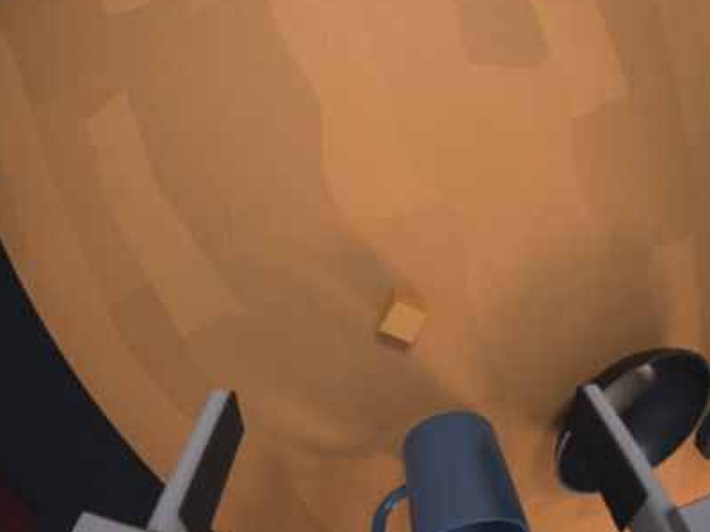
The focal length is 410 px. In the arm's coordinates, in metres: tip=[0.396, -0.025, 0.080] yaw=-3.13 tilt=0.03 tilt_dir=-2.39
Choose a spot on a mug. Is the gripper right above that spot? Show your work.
Mug: at (454, 493)
Where the gripper would land: (388, 261)
Offset right in the image ~ 0.035 m
Offset up in the image ~ -0.110 m
Image right, in the arm's axes = (cos(yaw), sin(yaw)) = (cos(-3.13), sin(-3.13)) = (-1.000, -0.012)
Image up, in the arm's axes = (-sin(yaw), cos(yaw)) = (0.012, -1.000)
Move = offset right * image right + offset up * image up = 0.035 * (-1.000, -0.012) + (-0.110) * (0.012, -1.000) = (-0.036, 0.110) m
Target = tip + move = (0.396, -0.025) + (-0.036, 0.110) = (0.360, 0.085) m
Distance to move = sqrt((-0.036)**2 + 0.110**2) = 0.116 m
Lined up (within 0.02 m)? 0.116 >= 0.02, so no
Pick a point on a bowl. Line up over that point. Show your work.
Bowl: at (645, 408)
Where the gripper would land: (388, 261)
Offset right in the image ~ 0.209 m
Offset up in the image ~ -0.127 m
Image right, in the arm's axes = (cos(yaw), sin(yaw)) = (cos(-3.13), sin(-3.13)) = (-1.000, -0.012)
Image up, in the arm's axes = (-sin(yaw), cos(yaw)) = (0.012, -1.000)
Move = offset right * image right + offset up * image up = 0.209 * (-1.000, -0.012) + (-0.127) * (0.012, -1.000) = (-0.211, 0.124) m
Target = tip + move = (0.396, -0.025) + (-0.211, 0.124) = (0.185, 0.099) m
Distance to move = sqrt((-0.211)**2 + 0.124**2) = 0.245 m
Lined up already (within 0.02 m)? 0.245 >= 0.02, so no
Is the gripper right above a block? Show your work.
Block: at (403, 315)
Where the gripper would land: (388, 261)
Offset right in the image ~ 0.007 m
Offset up in the image ~ -0.023 m
Image right, in the arm's axes = (cos(yaw), sin(yaw)) = (cos(-3.13), sin(-3.13)) = (-1.000, -0.012)
Image up, in the arm's axes = (-sin(yaw), cos(yaw)) = (0.012, -1.000)
Move = offset right * image right + offset up * image up = 0.007 * (-1.000, -0.012) + (-0.023) * (0.012, -1.000) = (-0.007, 0.023) m
Target = tip + move = (0.396, -0.025) + (-0.007, 0.023) = (0.389, -0.002) m
Distance to move = sqrt((-0.007)**2 + 0.023**2) = 0.024 m
Lined up (within 0.02 m)? 0.024 >= 0.02, so no
